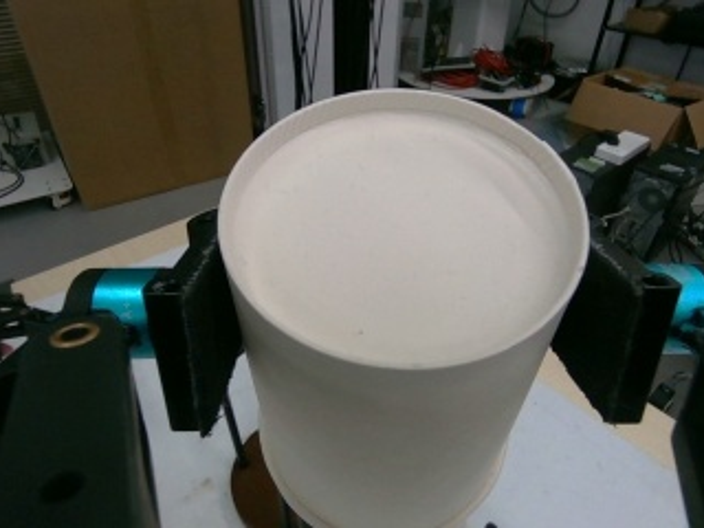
Work out how far the point at (163, 128) is from the point at (566, 75).
1. 7.7 feet 2. 0.9 feet 3. 1.8 feet 4. 3.8 feet
Answer: 1.
Taking depth into account, what's the distance between the point at (694, 86) and the point at (56, 152)?
1. 19.7 feet 2. 75.4 feet 3. 38.6 feet 4. 10.1 feet
Answer: 4.
Please estimate how far the point at (20, 267) lies from the point at (498, 273).
1. 6.3 feet 2. 11.7 feet
Answer: 1.
